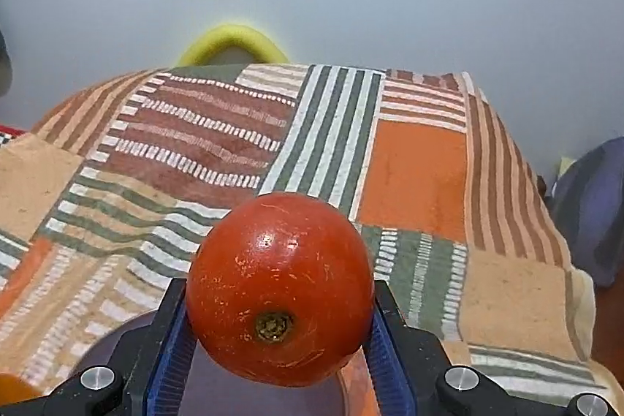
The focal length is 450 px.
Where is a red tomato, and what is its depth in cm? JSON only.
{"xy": [281, 278], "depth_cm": 9.2}
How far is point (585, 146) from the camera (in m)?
1.245
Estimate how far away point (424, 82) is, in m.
0.622
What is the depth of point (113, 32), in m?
1.312
